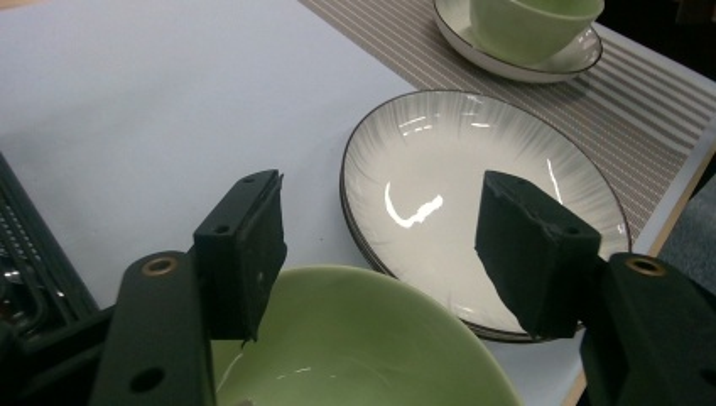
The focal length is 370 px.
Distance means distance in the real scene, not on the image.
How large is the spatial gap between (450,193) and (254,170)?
13.9 cm

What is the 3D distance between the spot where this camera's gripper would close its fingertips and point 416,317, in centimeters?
5.6

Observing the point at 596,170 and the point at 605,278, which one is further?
the point at 596,170

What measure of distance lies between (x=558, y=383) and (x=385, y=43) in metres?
0.326

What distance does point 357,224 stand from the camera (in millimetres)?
198

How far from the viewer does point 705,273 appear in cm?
110.3

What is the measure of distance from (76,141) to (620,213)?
36.6 cm

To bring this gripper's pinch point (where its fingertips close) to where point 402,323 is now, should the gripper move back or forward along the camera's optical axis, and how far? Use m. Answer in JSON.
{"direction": "forward", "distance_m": 0.037}

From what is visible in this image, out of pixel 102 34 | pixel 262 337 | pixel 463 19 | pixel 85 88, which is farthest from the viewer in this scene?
pixel 463 19

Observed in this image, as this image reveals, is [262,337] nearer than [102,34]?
Yes

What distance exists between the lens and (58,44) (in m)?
0.304

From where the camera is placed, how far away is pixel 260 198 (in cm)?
9.1

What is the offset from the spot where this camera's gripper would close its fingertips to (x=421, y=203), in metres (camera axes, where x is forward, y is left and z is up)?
(0.137, -0.033, 0.001)

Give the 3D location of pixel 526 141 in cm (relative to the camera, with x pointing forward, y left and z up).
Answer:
(27.8, -12.9, 4.7)

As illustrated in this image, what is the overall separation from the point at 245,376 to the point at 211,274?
9.1cm

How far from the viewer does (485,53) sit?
33.5 cm

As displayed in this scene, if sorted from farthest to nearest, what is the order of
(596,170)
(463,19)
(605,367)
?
(463,19) → (596,170) → (605,367)

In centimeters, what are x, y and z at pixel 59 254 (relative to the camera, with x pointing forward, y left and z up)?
(17.2, 14.1, -2.4)

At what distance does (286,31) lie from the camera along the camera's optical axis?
362 mm

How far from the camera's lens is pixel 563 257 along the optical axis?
7.3 centimetres

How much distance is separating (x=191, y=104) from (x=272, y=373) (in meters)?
0.221

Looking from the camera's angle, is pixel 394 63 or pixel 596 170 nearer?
pixel 596 170

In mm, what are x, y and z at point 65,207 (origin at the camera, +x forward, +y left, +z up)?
(221, 178, -3)

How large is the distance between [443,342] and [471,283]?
0.084 metres

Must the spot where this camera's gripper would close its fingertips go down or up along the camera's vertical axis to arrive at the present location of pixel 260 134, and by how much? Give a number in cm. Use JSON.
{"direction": "up", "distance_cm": 5.4}

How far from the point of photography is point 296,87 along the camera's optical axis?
31.6cm

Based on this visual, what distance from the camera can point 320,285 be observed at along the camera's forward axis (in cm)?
14.3
